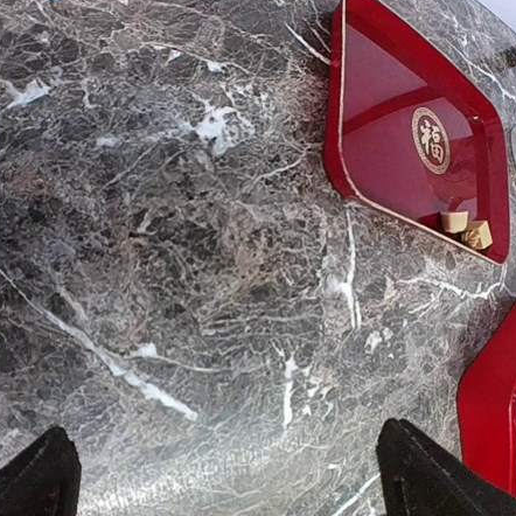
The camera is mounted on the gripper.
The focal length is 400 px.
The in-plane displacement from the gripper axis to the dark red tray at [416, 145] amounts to 14.3 centimetres right and 4.0 centimetres up.
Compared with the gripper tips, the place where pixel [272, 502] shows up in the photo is lower.
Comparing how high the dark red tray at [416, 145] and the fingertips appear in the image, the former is higher.
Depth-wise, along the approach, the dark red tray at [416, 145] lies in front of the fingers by 21.6 centimetres.
